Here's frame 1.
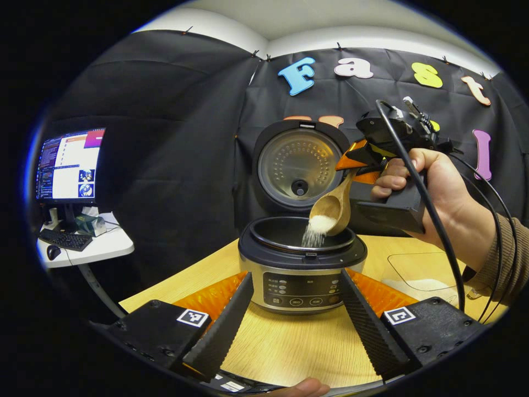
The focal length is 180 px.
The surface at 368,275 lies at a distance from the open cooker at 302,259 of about 11 inches.
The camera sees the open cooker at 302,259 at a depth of 8 inches.
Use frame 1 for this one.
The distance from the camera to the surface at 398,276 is 12 inches.
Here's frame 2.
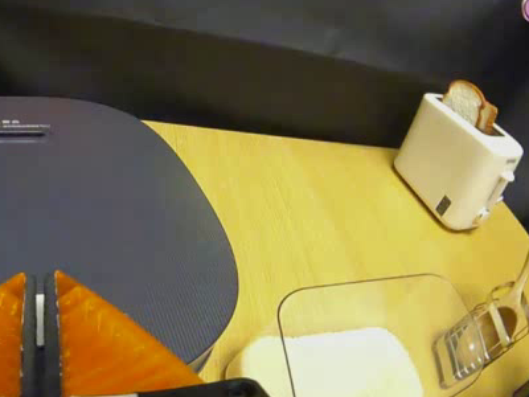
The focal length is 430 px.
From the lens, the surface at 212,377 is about 13 inches away.
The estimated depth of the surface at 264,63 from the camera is 25 inches.
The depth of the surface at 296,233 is 21 inches.
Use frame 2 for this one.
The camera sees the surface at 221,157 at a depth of 25 inches.
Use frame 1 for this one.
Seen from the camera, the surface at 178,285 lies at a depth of 11 inches.
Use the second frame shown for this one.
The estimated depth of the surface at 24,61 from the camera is 22 inches.
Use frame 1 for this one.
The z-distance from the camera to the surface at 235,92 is 34 inches.
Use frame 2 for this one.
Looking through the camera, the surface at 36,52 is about 21 inches away.
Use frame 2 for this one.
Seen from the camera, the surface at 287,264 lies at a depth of 18 inches.
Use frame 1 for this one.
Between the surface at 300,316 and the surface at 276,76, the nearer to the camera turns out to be the surface at 300,316.
